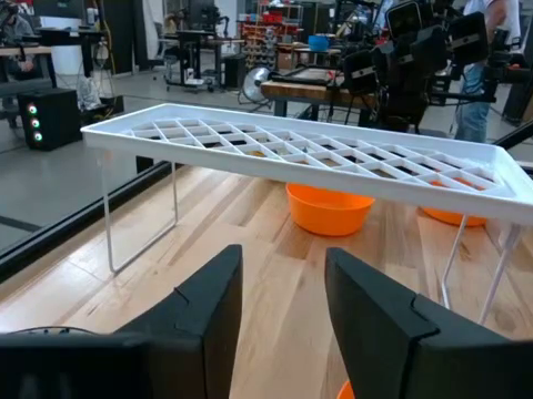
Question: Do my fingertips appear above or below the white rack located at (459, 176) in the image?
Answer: below

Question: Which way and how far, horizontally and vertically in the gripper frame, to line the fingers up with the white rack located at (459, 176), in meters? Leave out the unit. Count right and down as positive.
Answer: 0.145, 0.020

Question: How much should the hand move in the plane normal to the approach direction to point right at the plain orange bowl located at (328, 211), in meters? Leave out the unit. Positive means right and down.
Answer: 0.074, 0.104

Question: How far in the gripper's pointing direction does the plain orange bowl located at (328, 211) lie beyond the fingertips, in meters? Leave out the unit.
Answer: 0.315

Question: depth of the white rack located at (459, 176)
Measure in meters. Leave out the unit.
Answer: 0.278

